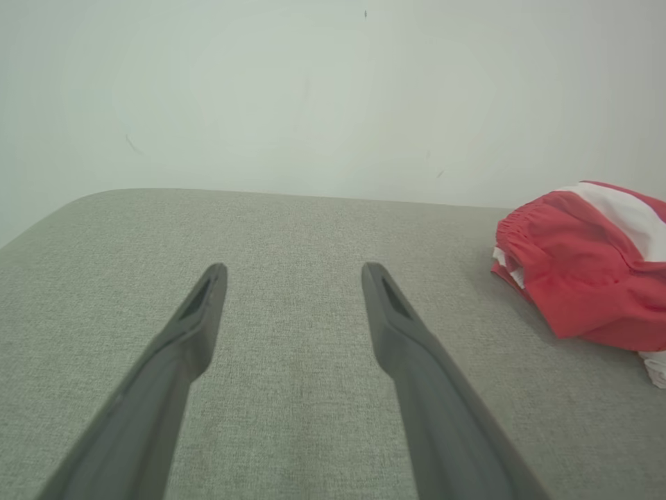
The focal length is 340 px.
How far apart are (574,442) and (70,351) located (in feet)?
1.081

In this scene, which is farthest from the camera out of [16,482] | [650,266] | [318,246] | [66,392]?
[318,246]

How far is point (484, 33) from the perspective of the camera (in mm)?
574

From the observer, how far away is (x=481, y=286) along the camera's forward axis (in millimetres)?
318

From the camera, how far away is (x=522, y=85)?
616mm

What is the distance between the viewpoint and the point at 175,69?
1.780ft

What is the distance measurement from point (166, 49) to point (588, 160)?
784 mm

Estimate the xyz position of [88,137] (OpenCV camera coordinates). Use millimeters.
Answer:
(-447, -208, 570)

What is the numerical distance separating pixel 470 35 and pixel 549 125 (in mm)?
220

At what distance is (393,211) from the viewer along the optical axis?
1.501 ft

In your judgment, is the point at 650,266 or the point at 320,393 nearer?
the point at 320,393

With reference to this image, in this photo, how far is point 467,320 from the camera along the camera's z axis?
0.279 m

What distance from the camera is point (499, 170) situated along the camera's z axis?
681 millimetres

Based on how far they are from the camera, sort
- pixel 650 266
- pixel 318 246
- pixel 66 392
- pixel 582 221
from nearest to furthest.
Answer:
pixel 66 392, pixel 650 266, pixel 582 221, pixel 318 246

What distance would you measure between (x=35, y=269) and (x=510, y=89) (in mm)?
729

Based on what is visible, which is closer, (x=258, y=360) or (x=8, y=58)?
(x=258, y=360)

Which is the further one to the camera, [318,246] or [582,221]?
[318,246]

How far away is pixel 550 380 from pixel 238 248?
0.272 m

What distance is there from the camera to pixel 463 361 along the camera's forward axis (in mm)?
245

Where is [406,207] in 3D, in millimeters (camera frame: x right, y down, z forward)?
(98, -56, 474)

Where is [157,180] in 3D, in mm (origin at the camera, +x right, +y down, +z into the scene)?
(-336, -134, 619)

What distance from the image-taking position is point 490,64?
59.7 cm

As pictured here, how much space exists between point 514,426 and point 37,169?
0.821 metres
